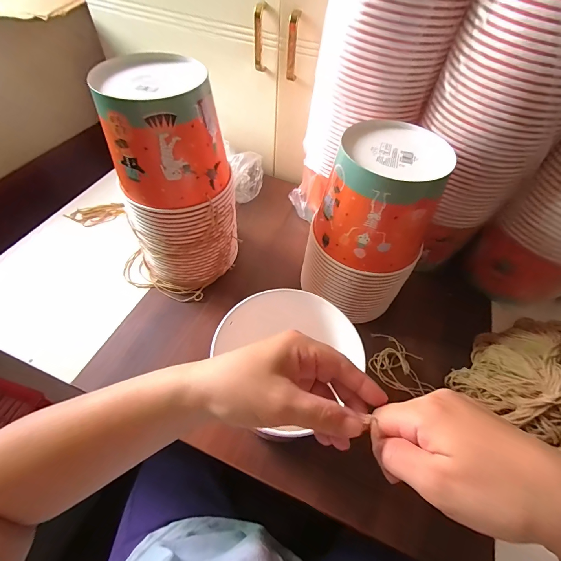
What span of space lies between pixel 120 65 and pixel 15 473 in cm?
41.9

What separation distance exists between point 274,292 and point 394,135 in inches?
9.75

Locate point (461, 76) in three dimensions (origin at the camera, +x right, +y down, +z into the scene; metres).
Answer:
(0.209, -0.236, 0.357)

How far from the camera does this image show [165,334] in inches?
19.64

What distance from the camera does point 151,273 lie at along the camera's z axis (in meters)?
0.554

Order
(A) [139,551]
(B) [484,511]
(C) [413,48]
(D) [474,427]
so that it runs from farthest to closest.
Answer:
(A) [139,551], (C) [413,48], (D) [474,427], (B) [484,511]

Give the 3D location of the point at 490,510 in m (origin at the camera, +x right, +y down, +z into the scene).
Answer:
(0.104, 0.114, 0.153)

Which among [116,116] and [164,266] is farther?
[164,266]

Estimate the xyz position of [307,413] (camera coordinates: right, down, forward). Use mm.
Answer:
(18, 85, 199)

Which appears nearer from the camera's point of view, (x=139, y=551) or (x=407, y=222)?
(x=407, y=222)

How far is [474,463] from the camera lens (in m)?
0.162

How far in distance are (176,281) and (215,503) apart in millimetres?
479

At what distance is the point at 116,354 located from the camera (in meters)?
0.465

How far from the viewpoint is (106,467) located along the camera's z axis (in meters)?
0.239

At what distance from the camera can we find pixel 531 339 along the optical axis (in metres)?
0.430

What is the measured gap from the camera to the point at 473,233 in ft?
1.707

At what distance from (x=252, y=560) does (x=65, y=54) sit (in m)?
1.158

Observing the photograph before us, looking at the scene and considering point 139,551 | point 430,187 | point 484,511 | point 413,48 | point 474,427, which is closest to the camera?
point 484,511

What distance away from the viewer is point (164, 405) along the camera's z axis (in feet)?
0.710

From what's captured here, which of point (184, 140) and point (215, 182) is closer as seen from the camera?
point (184, 140)

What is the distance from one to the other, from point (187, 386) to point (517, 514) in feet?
0.641

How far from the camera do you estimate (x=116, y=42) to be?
2.701ft

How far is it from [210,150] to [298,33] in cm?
32.8
